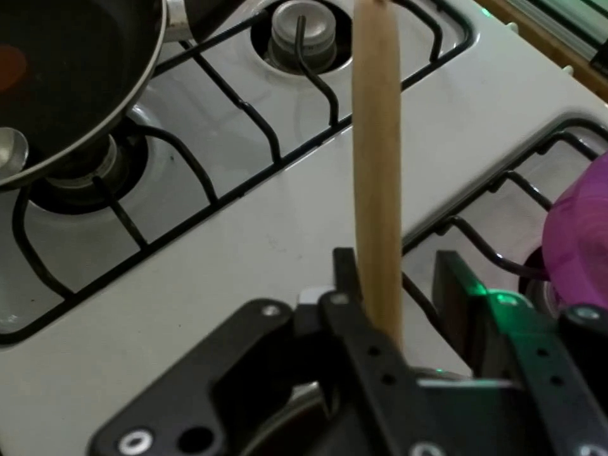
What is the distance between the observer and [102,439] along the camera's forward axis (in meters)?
0.080

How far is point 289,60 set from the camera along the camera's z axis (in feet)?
1.392

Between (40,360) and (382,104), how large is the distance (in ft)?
0.893

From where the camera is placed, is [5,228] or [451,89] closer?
[5,228]

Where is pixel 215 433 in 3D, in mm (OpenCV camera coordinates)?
(-16, 37, 83)

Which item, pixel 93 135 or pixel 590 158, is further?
pixel 590 158

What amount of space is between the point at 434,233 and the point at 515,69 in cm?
17.8

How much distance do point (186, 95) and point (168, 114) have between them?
24 mm

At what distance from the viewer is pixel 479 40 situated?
41.7cm

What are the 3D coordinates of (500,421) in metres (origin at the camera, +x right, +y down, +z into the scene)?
(0.036, 0.036, 0.086)

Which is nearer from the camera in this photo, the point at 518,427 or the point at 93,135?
the point at 518,427

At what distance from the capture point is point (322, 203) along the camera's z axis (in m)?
0.345

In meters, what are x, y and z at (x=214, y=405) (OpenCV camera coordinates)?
(-0.017, 0.034, 0.090)

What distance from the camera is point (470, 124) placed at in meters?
0.379

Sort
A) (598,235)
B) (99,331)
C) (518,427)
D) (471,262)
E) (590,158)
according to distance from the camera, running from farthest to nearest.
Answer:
(590,158), (471,262), (99,331), (598,235), (518,427)

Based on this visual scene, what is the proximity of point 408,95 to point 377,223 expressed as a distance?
0.271 metres

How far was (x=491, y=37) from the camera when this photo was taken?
0.420m

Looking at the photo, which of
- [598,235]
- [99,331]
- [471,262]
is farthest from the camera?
[471,262]

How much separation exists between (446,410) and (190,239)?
10.51 inches

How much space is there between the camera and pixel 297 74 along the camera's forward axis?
0.423m

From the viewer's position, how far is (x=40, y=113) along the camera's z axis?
1.083 ft

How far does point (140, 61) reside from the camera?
1.075ft

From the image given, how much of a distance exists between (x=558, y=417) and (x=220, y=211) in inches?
11.34
